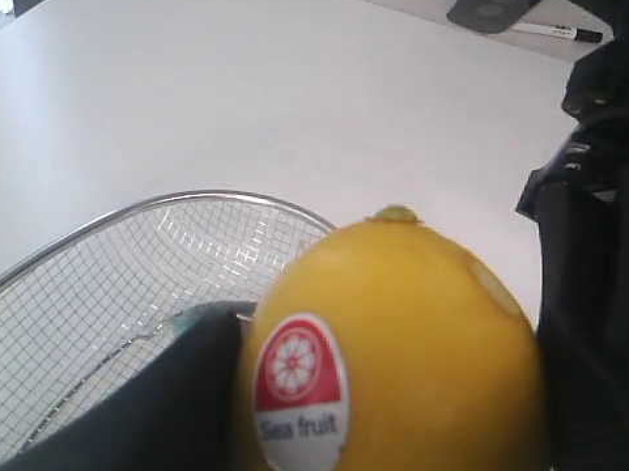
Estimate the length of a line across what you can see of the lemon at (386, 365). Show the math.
Real size ≈ 4.9 cm
Endpoints: (238, 365), (540, 365)
Size in pixels = 540 - 238 = 302 px
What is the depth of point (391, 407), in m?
0.09
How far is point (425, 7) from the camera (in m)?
0.81
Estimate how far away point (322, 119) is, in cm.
60.0
